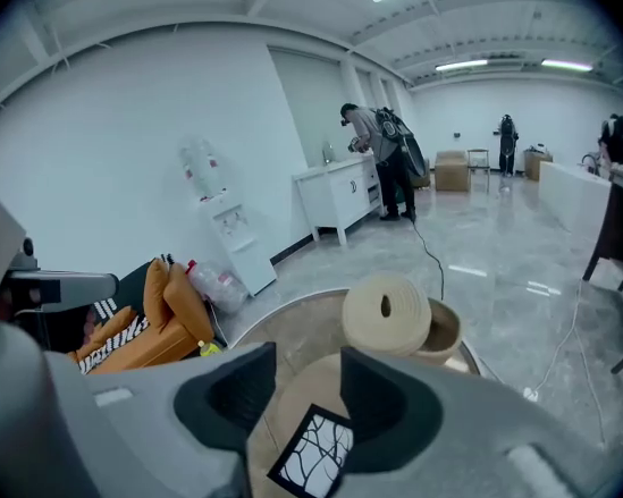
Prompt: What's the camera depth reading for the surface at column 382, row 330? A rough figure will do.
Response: 0.26 m.

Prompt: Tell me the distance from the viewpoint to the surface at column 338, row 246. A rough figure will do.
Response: 1.79 m.

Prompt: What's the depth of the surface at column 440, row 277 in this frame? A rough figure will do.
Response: 0.99 m.

